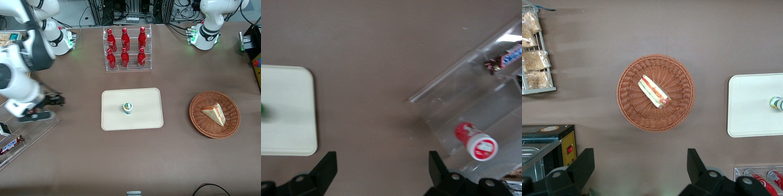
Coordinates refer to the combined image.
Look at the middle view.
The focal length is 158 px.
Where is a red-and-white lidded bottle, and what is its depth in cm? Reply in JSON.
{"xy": [476, 141], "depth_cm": 30.7}
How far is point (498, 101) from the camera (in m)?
0.469
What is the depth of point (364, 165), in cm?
50.5
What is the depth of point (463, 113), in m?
0.474
